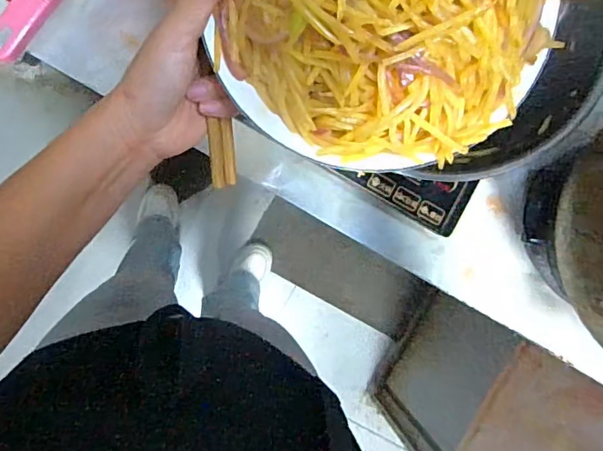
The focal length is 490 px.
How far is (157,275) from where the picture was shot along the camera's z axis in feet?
3.335

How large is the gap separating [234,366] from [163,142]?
226mm

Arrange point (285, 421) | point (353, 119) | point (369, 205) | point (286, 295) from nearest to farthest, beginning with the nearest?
point (353, 119) → point (285, 421) → point (369, 205) → point (286, 295)

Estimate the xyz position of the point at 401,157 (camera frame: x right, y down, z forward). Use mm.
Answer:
(55, -39, 274)

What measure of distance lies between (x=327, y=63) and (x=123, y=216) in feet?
3.320

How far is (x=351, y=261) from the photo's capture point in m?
1.345

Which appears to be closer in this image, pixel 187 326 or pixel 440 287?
pixel 187 326

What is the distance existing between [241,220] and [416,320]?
0.537 meters

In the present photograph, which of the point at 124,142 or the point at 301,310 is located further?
the point at 301,310

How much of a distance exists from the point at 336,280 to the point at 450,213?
841 millimetres

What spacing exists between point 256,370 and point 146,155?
0.231 metres

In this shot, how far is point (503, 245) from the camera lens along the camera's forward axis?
620 mm

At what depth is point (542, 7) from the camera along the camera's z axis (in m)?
0.262

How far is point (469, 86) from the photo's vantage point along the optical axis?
25.5cm

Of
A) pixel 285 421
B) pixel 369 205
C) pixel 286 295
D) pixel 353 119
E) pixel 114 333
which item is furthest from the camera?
pixel 286 295

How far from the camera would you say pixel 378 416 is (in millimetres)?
1379

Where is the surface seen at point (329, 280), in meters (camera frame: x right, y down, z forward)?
(0.072, 0.139, 1.358)

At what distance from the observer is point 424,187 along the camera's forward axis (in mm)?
526

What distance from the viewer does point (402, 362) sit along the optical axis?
1365mm

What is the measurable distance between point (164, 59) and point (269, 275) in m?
1.045

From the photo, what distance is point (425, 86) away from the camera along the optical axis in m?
0.238

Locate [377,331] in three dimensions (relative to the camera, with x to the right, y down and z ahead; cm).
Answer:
(20.0, 27.5, 137.6)

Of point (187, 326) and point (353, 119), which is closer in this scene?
point (353, 119)
